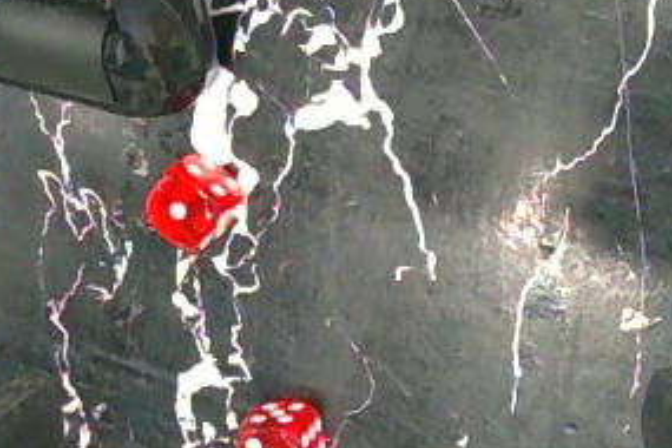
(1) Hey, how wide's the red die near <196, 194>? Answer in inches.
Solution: About 0.9in.
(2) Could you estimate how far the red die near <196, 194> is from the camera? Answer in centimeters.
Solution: About 25.0cm.
